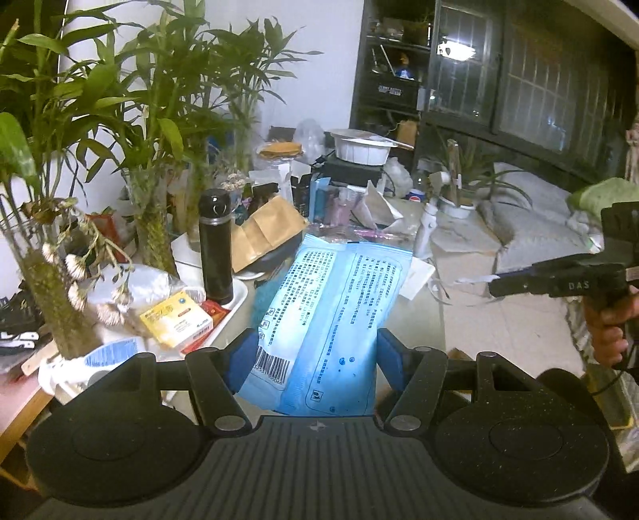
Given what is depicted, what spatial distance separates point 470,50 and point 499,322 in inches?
79.68

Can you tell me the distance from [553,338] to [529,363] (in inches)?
13.78

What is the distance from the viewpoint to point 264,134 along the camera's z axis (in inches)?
62.17

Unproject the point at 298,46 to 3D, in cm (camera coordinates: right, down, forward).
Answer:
(-9.8, -117.9, 127.6)

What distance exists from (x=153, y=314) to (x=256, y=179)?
0.537 metres

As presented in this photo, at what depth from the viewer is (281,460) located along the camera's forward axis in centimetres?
4.9

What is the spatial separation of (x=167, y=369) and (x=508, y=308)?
1767 millimetres

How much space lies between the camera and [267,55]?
726 mm

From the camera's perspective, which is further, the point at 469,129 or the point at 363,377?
the point at 469,129

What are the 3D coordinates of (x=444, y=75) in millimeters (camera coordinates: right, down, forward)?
(997, -1486, 1812)

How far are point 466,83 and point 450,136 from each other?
1.691 ft

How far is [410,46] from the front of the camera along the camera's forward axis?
45.82 inches

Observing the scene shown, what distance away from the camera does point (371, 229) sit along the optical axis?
93.8 cm

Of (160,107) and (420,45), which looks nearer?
(160,107)

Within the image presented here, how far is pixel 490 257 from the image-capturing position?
139.6 cm

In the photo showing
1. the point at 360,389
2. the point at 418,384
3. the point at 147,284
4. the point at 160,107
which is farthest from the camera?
the point at 147,284

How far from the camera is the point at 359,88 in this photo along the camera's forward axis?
1328 mm

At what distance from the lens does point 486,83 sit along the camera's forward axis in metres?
1.732

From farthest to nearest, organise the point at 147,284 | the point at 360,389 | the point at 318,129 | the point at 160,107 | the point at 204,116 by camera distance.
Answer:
1. the point at 318,129
2. the point at 204,116
3. the point at 147,284
4. the point at 160,107
5. the point at 360,389

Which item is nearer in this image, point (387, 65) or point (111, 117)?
point (111, 117)

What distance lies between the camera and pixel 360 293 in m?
0.159

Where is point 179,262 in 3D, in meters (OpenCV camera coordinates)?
(-0.355, -0.010, 0.712)

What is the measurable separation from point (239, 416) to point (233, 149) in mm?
947
